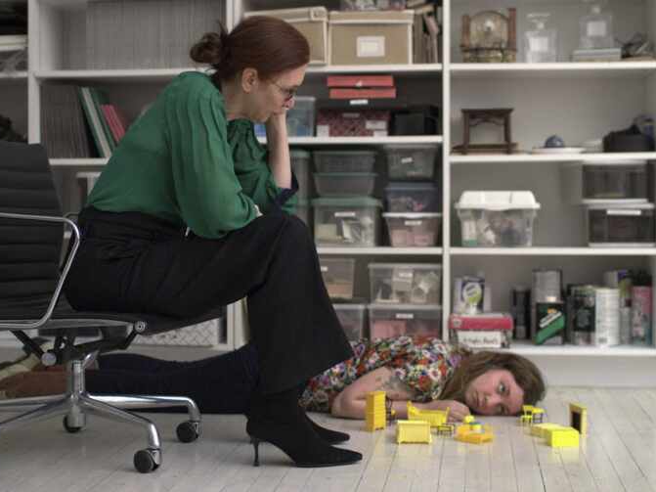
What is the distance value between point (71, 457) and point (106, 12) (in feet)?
7.08

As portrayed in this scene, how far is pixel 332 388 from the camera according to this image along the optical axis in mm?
3367

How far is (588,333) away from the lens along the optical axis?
13.3ft

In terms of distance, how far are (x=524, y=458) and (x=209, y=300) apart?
931 millimetres

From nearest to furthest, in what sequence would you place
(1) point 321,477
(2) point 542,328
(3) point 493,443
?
(1) point 321,477 < (3) point 493,443 < (2) point 542,328

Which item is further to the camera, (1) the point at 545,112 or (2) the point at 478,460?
(1) the point at 545,112

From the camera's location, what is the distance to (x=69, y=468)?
2593 mm

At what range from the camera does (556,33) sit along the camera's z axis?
427cm

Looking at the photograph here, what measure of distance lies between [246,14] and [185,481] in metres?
2.23

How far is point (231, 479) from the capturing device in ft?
8.11

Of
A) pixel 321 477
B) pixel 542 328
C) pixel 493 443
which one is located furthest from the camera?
pixel 542 328

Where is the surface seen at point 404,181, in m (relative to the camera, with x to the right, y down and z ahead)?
(0.30, -0.26, 4.18)

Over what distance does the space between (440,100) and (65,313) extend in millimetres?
2291

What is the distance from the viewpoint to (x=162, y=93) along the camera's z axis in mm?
2609

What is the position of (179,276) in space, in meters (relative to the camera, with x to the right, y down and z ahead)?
(-0.36, 0.07, 2.55)

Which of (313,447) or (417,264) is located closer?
(313,447)

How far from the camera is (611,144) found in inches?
159

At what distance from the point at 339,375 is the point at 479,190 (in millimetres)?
1407

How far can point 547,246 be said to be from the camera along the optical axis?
4.43 metres

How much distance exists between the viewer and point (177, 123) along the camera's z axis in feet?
8.28

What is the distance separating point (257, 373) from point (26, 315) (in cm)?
93

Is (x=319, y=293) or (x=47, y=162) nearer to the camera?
(x=319, y=293)

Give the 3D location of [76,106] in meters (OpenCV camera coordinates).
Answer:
(-1.02, -0.57, 4.23)
